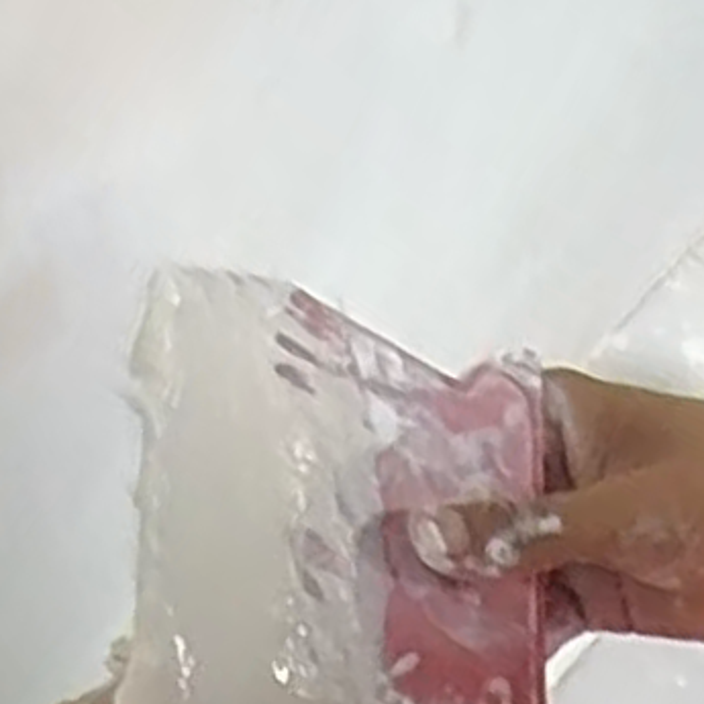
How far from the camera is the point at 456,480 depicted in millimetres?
332

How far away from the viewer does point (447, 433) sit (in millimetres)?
335

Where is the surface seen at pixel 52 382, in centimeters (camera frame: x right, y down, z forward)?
(-34.9, 3.5, 156.3)

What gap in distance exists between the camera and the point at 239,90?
1713 mm

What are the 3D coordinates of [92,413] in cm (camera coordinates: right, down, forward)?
(-30.3, 7.1, 157.3)

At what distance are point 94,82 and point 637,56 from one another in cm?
67.6

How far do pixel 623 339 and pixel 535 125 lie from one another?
289 millimetres

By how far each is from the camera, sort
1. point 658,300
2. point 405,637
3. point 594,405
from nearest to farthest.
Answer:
point 405,637 → point 594,405 → point 658,300

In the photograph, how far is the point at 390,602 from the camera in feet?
1.05

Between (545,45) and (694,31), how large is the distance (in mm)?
192

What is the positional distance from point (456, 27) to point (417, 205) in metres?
0.22

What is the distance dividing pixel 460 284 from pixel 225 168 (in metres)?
0.33

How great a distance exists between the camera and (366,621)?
314mm

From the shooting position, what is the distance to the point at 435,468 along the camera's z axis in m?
0.33

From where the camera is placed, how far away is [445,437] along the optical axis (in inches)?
13.16

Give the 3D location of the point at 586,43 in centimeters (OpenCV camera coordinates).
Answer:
(28.5, -37.4, 170.5)

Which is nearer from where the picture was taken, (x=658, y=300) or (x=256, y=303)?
(x=256, y=303)

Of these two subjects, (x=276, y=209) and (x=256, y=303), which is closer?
(x=256, y=303)

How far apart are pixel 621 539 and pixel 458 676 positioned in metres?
0.05

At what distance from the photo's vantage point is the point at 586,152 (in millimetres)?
1732

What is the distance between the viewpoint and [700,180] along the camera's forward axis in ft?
5.71

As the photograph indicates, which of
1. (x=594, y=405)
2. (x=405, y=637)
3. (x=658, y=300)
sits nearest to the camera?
(x=405, y=637)

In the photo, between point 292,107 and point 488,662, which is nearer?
point 488,662
